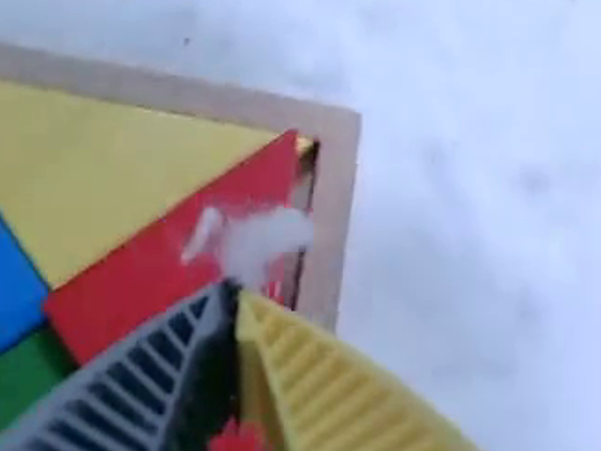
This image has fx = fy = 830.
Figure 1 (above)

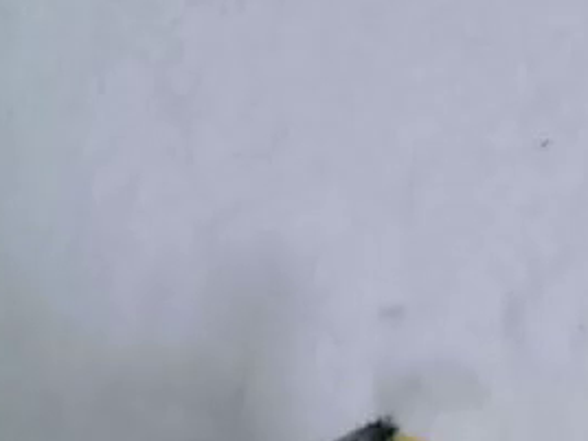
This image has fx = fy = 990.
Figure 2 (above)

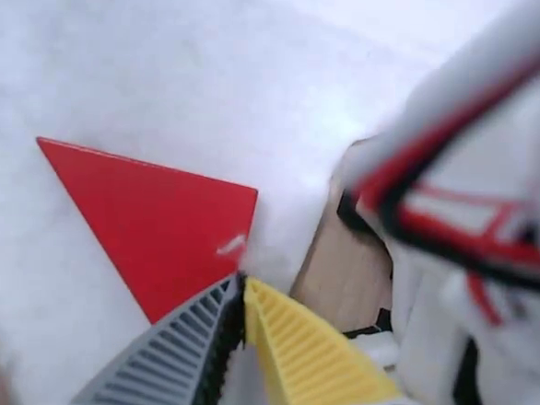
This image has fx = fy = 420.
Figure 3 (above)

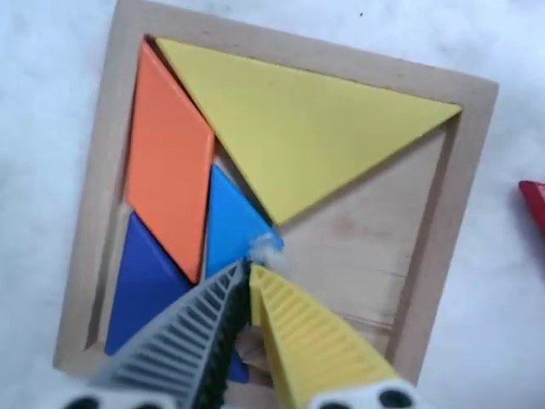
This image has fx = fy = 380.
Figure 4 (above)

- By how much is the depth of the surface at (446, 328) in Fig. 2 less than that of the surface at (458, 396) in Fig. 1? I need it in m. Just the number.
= 0.035
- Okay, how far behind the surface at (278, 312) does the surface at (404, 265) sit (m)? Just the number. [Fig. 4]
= 0.027
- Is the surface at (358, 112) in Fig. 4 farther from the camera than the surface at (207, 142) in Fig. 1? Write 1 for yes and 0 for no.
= 0
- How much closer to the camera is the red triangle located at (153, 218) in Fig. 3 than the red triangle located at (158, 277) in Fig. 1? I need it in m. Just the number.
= 0.058
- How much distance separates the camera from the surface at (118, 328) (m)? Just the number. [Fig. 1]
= 0.177
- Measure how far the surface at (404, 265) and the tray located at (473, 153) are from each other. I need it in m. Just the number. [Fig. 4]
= 0.042
